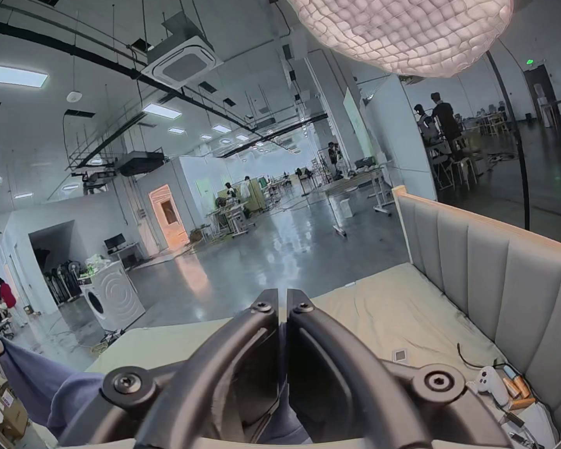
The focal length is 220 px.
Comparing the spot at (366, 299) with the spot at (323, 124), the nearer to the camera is the spot at (366, 299).
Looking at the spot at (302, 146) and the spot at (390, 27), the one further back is the spot at (302, 146).
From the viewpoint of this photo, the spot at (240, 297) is 8 feet away.
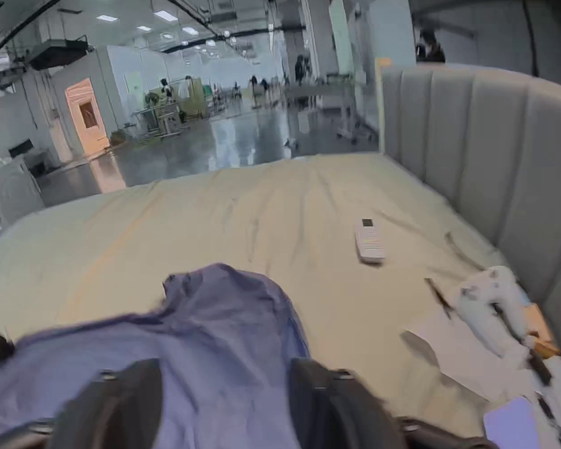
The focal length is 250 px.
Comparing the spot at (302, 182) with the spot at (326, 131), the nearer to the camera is the spot at (302, 182).
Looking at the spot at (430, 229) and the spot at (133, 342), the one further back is the spot at (430, 229).
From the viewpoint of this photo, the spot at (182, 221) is 2 feet away.
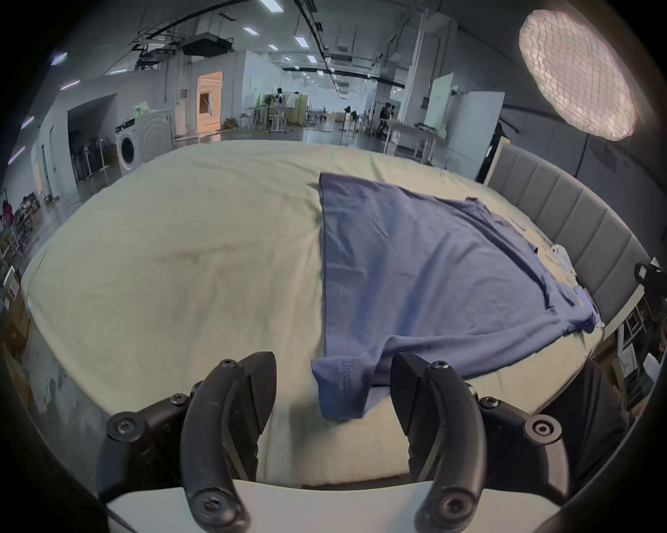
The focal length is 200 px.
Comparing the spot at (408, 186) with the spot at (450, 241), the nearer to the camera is the spot at (450, 241).
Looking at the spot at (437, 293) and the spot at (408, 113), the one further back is the spot at (408, 113).
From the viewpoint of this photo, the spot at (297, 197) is 1 foot away.
